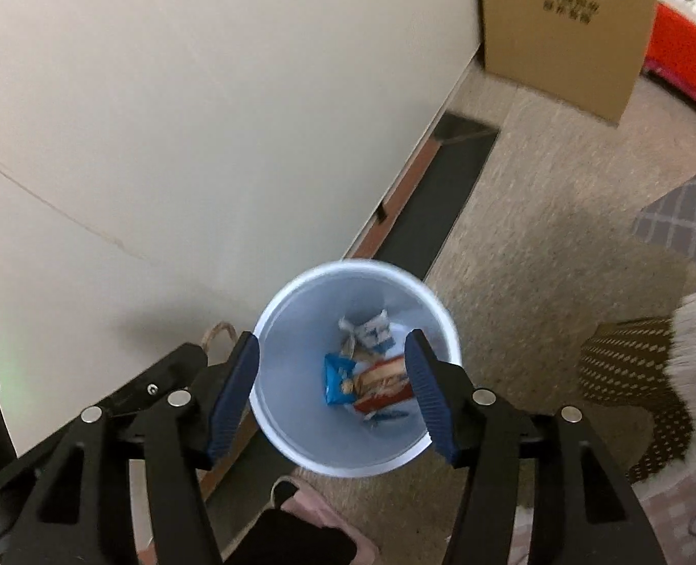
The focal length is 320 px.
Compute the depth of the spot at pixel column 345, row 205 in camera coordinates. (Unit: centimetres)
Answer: 50.4 cm
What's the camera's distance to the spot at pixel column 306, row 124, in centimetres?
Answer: 34.0 cm
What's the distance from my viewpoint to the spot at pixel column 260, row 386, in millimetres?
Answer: 367 mm
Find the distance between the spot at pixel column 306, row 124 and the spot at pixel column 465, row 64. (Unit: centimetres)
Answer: 60.6 cm
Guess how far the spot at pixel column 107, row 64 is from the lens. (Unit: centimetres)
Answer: 13.3 cm
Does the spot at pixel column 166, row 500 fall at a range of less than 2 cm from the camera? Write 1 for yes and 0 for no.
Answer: 0
